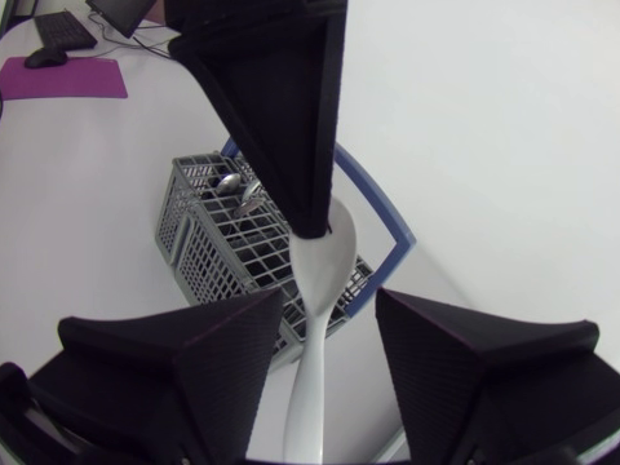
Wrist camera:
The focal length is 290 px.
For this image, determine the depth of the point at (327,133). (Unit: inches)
4.0 inches

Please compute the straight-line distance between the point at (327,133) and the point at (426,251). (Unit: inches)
28.2 inches

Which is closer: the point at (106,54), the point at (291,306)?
the point at (291,306)

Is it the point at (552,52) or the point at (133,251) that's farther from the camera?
the point at (552,52)

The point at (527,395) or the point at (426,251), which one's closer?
the point at (527,395)

